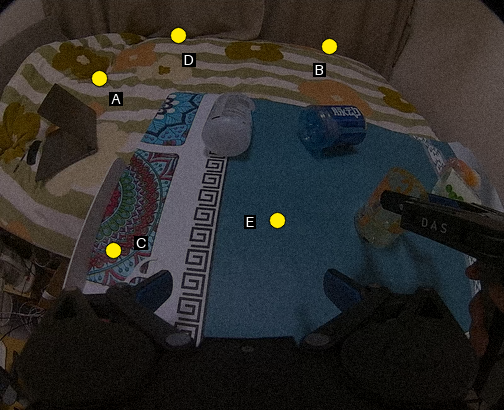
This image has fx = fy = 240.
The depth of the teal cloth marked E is 26.2 cm.
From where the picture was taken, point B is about 112.0 cm away.
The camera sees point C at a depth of 21.5 cm.
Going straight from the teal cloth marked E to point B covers 146.8 cm.
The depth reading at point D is 105.2 cm.
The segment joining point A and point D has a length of 62.1 cm.
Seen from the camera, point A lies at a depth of 74.0 cm.
